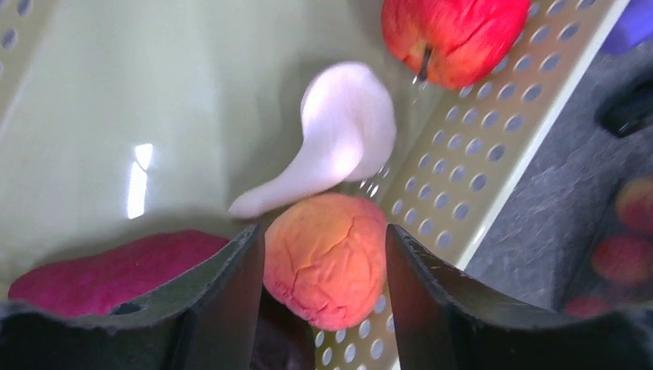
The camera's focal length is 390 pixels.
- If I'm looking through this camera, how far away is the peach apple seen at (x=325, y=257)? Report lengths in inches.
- 6.5 inches.
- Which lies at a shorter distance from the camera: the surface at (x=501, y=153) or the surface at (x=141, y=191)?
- The surface at (x=501, y=153).
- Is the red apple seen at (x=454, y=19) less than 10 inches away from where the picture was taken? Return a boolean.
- True
